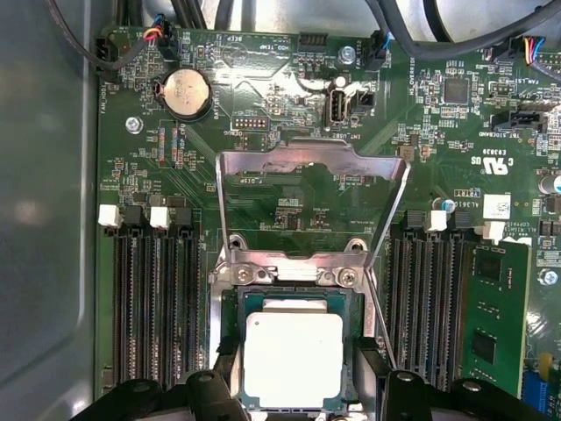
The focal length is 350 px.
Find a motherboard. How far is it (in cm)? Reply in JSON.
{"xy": [439, 132], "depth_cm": 16.0}
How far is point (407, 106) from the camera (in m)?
0.16
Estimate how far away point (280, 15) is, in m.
0.17
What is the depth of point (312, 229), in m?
0.16
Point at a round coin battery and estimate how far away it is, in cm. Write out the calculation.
Location: (187, 94)
Edge pixels: (167, 73), (205, 113)
Span in pixels = √((205 - 167)² + (113 - 73)²) = 55 px
True span ≈ 2.3 cm
Distance = focal length · true span / span in pixels = 350 · 2.3 / 55 = 14.6 cm
